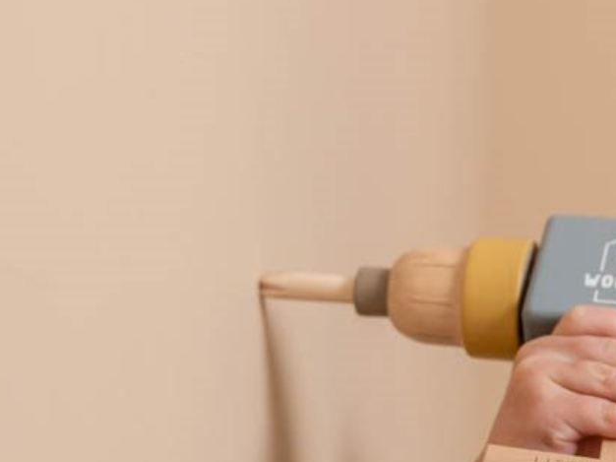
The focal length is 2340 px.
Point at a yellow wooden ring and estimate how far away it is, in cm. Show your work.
Pixel: (493, 296)
Opposite edges: (486, 357), (500, 236)
Apparent size = √((500 - 486)² + (357 - 236)²) = 122 px
Actual size ≈ 4.7 cm
Depth = focal length × actual size / apparent size = 2340 × 4.7 / 122 = 90.1 cm
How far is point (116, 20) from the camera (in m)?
0.714
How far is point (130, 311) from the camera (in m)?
0.735
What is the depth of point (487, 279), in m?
0.904
